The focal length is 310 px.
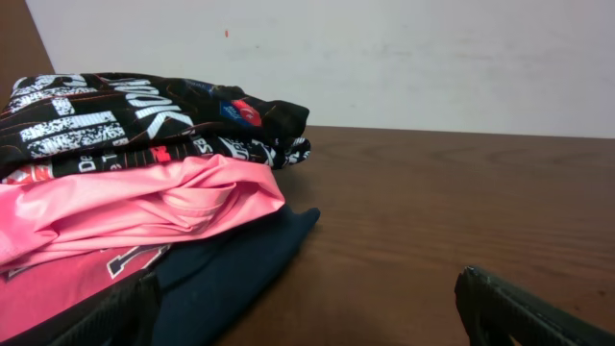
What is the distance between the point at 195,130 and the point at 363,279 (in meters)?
0.206

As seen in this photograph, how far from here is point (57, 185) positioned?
0.195m

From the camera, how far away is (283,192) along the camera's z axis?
42.4 centimetres

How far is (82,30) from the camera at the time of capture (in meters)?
0.568

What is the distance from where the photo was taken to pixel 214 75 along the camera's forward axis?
1.917 ft

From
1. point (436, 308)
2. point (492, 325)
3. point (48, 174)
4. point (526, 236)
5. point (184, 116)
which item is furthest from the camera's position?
point (526, 236)

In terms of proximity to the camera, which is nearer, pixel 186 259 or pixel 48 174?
pixel 48 174

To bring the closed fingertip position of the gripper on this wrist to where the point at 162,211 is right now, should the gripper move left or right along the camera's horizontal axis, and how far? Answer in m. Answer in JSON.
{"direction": "left", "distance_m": 0.100}

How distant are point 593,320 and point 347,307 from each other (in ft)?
0.697

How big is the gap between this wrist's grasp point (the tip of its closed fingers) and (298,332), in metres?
0.190

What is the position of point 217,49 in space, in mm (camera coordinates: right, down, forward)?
(-166, -224, 561)

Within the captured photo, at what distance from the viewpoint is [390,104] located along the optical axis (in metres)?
0.581

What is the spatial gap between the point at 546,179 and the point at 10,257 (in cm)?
59.4

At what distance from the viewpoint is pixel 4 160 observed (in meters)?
0.181

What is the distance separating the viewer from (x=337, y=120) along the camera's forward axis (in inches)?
23.88

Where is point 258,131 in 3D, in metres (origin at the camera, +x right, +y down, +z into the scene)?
(-0.045, -0.037, 0.275)

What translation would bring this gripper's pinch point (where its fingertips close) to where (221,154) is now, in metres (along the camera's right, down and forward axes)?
(-0.068, -0.049, 0.148)

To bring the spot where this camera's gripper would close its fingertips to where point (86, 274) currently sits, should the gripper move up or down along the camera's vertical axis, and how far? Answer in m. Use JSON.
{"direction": "down", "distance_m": 0.031}

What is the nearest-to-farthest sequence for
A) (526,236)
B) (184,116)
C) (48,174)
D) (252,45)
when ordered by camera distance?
(48,174), (184,116), (526,236), (252,45)

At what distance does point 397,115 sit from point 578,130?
1.101 feet

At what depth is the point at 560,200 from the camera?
0.414 meters

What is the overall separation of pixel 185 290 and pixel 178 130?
120mm

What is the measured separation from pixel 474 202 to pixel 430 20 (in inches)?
11.99

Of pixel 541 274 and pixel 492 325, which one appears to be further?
pixel 541 274

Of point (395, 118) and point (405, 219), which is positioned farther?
point (395, 118)

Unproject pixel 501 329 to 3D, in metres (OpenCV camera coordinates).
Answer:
(0.047, 0.039, 0.076)

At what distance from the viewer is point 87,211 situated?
200mm
